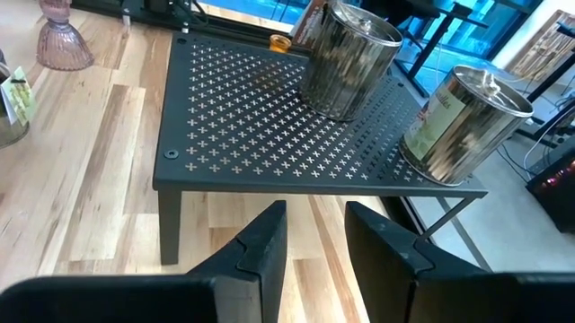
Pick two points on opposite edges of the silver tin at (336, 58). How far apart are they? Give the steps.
True span: about 7.2 cm
Endpoints: (313, 46), (378, 81)
Span in pixels = sqrt((378 - 313)^2 + (81 - 46)^2) = 74 px
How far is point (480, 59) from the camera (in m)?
4.143
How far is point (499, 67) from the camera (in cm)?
407.2
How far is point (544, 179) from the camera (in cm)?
226.8
